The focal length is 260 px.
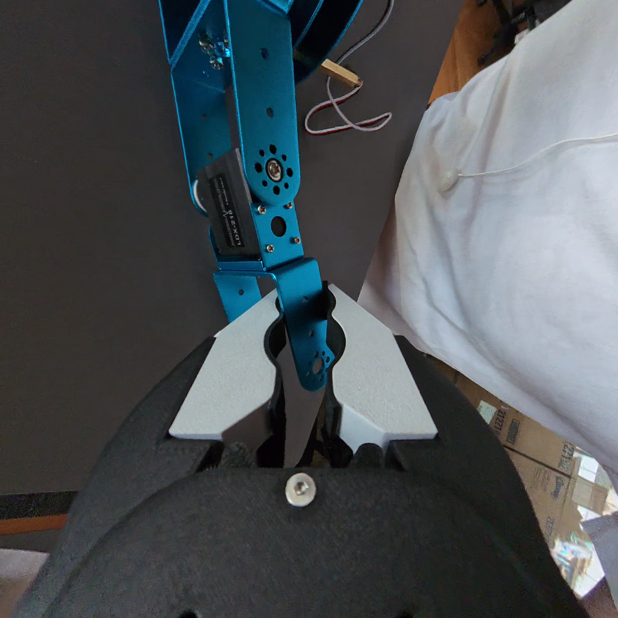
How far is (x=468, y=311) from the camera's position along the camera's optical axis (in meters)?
0.217

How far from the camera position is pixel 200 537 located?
0.044m

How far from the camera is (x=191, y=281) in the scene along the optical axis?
16.7 cm

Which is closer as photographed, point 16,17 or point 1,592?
point 16,17

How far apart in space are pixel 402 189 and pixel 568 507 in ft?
7.318

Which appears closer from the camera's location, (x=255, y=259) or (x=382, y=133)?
(x=255, y=259)

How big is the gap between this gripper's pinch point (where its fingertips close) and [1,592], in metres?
0.681

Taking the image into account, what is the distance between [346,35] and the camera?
20.9 cm

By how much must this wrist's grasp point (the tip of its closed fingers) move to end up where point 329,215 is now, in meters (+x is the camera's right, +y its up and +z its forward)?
(0.018, 0.066, 0.071)

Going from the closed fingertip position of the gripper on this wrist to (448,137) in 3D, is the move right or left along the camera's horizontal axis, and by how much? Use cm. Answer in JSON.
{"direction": "right", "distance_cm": 12.6}

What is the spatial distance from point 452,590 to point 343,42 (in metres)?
0.307

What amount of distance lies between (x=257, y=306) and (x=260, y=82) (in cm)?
8.0

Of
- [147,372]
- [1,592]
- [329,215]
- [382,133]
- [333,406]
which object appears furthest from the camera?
[1,592]

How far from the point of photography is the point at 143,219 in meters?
0.149

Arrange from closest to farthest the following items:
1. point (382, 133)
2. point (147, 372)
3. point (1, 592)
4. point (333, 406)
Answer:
1. point (333, 406)
2. point (147, 372)
3. point (382, 133)
4. point (1, 592)

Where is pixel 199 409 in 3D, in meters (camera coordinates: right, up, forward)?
(-0.029, -0.027, 0.070)

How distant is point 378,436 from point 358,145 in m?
0.245

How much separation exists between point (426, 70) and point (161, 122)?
0.278 metres

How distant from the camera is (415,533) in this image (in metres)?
0.044

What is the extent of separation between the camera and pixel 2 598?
39.2 cm

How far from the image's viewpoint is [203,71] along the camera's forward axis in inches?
5.02

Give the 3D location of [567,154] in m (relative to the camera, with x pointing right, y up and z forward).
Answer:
(0.165, 0.099, 0.166)

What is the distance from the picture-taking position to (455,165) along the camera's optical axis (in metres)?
0.219

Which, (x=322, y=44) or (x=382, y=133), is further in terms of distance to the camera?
(x=382, y=133)

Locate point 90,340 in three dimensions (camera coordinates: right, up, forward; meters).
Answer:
(-0.120, -0.017, 0.142)

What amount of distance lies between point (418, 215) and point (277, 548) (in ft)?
0.838

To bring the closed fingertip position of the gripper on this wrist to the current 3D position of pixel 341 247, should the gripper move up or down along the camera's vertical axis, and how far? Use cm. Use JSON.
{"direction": "up", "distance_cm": 4.2}
